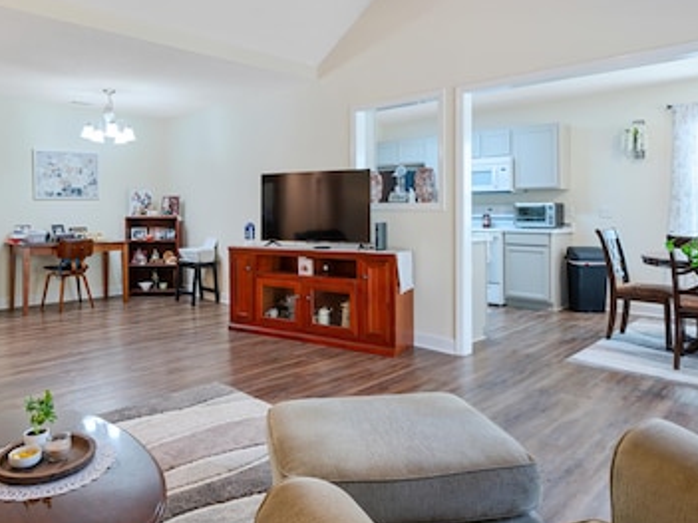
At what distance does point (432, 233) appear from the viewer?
4561mm

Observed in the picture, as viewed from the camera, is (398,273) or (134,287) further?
(134,287)

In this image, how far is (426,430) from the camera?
1.66 m

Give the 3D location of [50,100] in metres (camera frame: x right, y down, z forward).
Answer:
(-3.54, -1.91, 5.66)

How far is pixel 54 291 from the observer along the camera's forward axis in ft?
19.9

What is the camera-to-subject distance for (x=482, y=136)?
22.5ft

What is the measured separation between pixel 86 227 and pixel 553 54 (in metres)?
5.54

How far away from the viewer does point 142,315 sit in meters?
5.50

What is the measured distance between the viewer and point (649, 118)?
20.2 ft

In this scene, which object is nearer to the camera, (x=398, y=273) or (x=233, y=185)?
(x=398, y=273)

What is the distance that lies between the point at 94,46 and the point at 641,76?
530cm

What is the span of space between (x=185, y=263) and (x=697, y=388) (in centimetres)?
509

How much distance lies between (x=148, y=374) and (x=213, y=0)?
2.81m

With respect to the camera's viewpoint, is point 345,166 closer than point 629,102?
Yes

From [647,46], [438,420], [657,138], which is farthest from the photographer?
[657,138]

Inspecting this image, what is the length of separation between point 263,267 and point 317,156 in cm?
126

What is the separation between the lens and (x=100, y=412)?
2789 millimetres

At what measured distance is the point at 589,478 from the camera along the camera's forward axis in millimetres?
2432

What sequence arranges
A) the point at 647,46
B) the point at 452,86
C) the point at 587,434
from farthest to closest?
1. the point at 452,86
2. the point at 647,46
3. the point at 587,434

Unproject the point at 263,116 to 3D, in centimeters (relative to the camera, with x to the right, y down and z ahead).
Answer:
(-99, -164, 574)

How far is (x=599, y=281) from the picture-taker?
20.4ft

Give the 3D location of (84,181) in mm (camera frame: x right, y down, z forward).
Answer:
(-3431, -1029, 6288)

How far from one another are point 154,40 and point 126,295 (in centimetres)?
362
